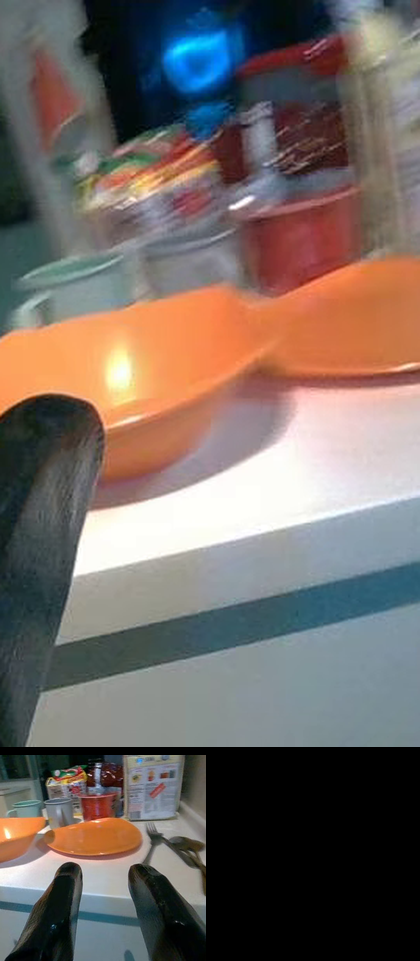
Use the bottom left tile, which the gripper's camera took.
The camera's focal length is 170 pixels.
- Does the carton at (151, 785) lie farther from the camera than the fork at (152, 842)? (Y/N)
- Y
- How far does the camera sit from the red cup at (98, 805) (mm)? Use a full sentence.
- Relative to the camera, the red cup at (98, 805) sits at a depth of 488 mm.
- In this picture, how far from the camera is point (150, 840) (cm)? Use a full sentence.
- The camera is separated from point (150, 840) by 37.4 cm.
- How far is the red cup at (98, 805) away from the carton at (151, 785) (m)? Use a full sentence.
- The 3D distance between the red cup at (98, 805) and the carton at (151, 785) comes to 0.148 m.
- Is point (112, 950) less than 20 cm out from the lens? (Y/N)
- N
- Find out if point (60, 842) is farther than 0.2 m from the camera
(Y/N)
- Y
